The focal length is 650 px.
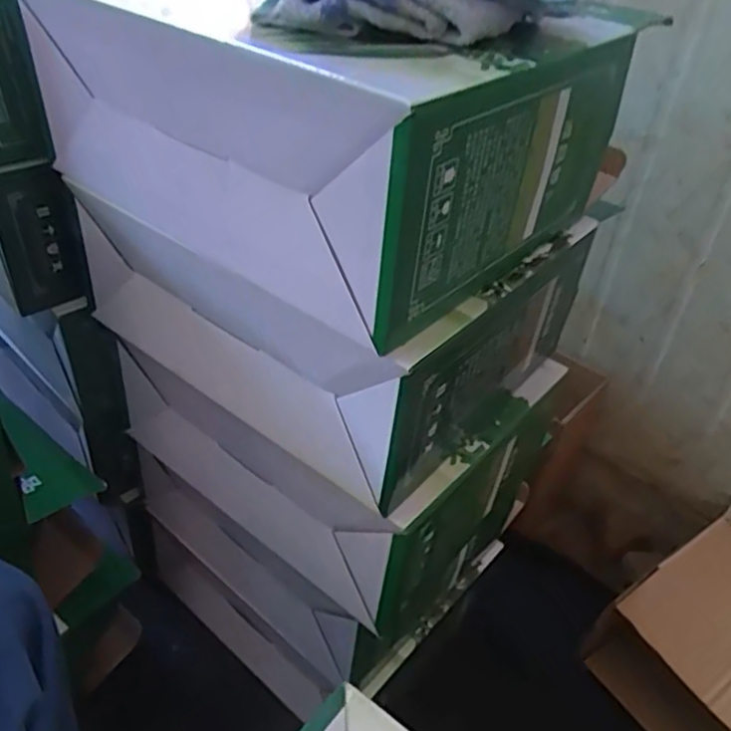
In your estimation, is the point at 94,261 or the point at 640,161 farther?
the point at 640,161

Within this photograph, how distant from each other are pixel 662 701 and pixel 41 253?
812mm

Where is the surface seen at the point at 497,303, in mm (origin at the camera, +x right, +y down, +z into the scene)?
(87, -41, 432)

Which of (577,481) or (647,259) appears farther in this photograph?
(577,481)

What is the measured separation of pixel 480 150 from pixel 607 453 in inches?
28.49

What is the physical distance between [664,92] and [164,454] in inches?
26.23

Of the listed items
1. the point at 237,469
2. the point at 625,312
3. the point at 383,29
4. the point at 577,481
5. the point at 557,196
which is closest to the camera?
the point at 383,29

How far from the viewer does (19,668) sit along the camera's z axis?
350mm

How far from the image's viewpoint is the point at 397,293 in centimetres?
35.5

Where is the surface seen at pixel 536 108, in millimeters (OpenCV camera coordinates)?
(96, -144, 366)

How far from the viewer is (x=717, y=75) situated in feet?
2.226

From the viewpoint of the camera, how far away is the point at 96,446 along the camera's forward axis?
29.45 inches

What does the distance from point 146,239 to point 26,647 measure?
0.276 metres

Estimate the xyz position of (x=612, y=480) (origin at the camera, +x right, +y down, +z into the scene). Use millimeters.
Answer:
(379, 176, 1001)

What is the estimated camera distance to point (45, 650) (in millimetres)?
366

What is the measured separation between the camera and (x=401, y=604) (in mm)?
528

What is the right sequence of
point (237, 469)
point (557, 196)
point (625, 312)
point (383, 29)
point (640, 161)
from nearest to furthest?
point (383, 29) → point (557, 196) → point (237, 469) → point (640, 161) → point (625, 312)

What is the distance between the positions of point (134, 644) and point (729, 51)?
917 mm

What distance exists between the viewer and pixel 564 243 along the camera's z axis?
19.78 inches

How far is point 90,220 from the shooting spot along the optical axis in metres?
0.533

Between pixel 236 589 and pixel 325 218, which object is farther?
pixel 236 589

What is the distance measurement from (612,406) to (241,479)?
1.767 feet

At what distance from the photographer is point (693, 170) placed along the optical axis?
73.4 centimetres
